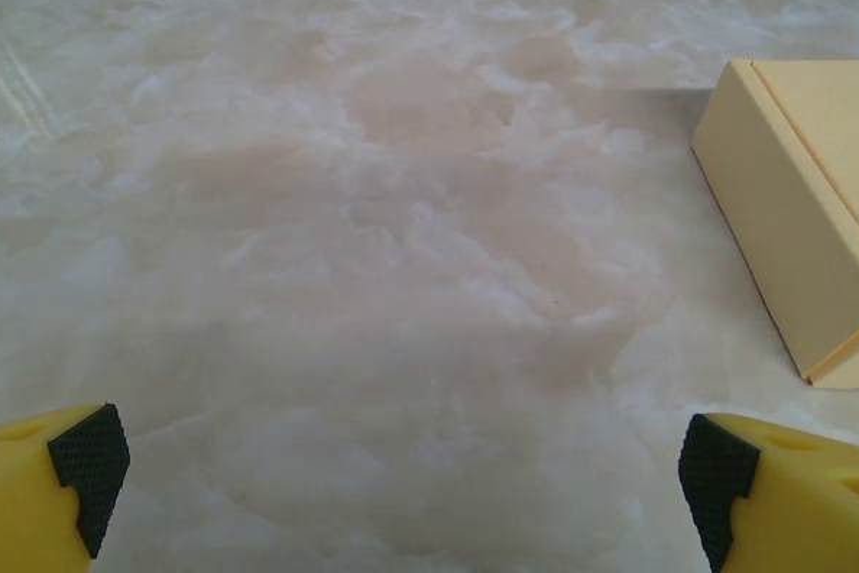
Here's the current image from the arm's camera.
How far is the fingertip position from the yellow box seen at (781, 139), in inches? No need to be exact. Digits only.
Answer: 6
